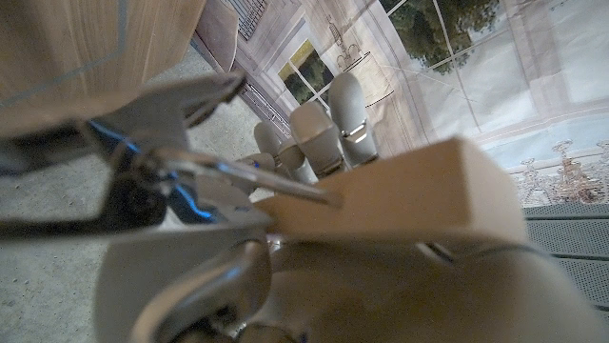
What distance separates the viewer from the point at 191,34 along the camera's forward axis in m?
0.681

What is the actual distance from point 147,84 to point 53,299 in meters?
0.598

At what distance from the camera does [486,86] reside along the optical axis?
1.262 feet

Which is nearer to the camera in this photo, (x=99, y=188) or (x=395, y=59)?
(x=395, y=59)

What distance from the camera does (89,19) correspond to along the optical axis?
0.359m

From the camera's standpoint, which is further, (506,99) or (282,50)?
(282,50)

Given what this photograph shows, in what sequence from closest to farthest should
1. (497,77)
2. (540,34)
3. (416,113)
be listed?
1. (540,34)
2. (497,77)
3. (416,113)

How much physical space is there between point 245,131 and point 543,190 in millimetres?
930

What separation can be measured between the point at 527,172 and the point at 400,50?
1.247 feet

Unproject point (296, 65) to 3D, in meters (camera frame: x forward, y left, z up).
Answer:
(0.625, 0.010, 0.301)

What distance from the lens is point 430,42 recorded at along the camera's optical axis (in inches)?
16.20

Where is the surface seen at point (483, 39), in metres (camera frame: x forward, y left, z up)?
(0.354, -0.307, 0.210)

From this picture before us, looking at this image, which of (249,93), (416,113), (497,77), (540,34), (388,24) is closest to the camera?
(540,34)

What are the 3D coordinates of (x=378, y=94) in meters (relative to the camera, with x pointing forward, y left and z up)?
(0.549, -0.204, 0.195)

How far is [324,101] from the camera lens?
67.5cm

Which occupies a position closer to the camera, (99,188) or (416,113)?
(416,113)

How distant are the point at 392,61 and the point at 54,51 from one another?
0.637 metres

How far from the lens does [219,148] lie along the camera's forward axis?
0.833 m

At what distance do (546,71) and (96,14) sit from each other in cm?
73.7

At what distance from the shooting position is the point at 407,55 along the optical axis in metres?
0.454

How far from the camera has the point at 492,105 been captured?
39.6cm

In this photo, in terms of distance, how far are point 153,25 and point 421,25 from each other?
1.933 feet

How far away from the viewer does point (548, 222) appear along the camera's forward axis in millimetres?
1076
